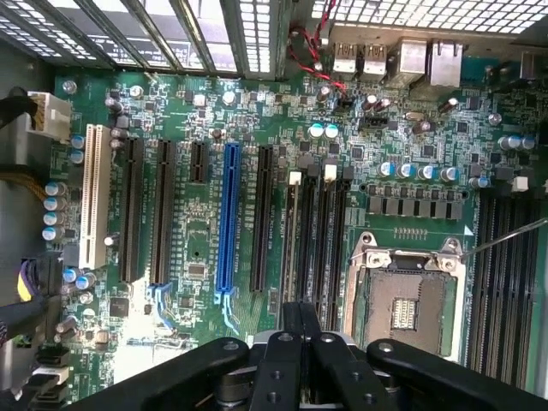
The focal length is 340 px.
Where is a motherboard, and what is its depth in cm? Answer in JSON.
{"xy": [223, 200], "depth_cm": 20.7}
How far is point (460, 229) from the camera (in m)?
0.216
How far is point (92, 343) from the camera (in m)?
0.214
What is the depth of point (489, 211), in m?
0.215
